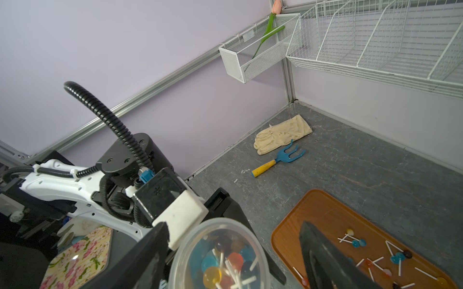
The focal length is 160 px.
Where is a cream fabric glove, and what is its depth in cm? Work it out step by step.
Pixel: (275, 136)
Opposite edges: (253, 145), (306, 122)
Size in the image = sqrt((306 - 253)**2 + (145 - 122)**2) = 58 px
True size ~ 24.5 cm
Depth = focal length * true size / size in the image = 160 * 24.5 / 58 = 67.6 cm
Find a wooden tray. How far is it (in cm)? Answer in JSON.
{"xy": [319, 209], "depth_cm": 47.4}
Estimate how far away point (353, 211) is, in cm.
43.4
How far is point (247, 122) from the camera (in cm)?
82.6
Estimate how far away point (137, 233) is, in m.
0.43
